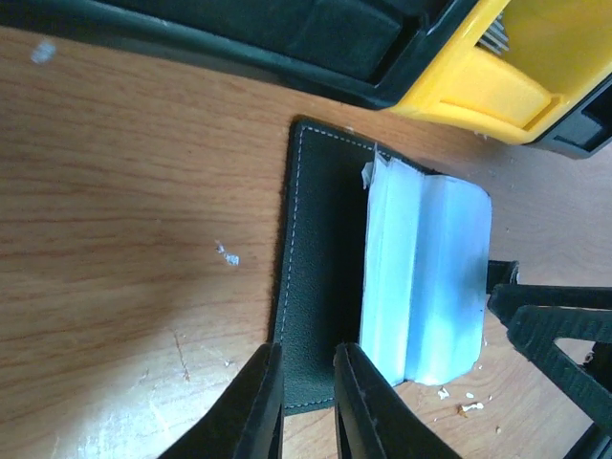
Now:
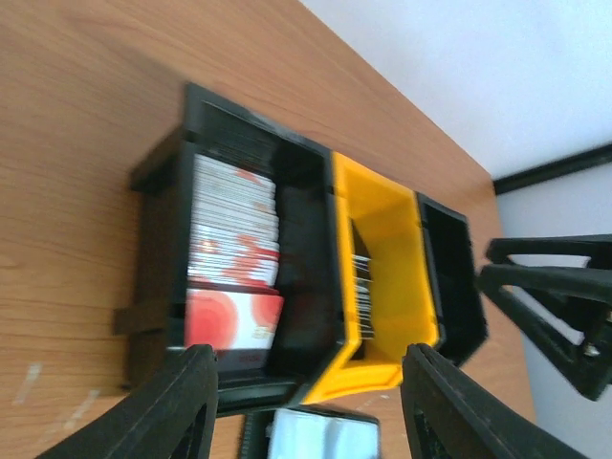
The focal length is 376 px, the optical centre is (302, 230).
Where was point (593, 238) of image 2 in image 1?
out of view
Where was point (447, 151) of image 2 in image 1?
out of view
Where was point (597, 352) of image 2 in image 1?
out of view
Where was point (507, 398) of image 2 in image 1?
[607, 216]
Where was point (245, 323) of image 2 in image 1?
out of view
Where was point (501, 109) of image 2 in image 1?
out of view
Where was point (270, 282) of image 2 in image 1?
out of view
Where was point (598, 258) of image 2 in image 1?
out of view
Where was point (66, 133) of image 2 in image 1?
out of view
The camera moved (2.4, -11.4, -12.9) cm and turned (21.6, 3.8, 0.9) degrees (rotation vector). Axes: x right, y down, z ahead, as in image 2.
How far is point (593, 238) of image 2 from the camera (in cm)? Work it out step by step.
In image 1: out of view, so can't triangulate
Estimated depth ~ 22.9 cm
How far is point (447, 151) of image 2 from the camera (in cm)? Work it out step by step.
In image 1: out of view, so can't triangulate
Estimated depth ~ 67.4 cm
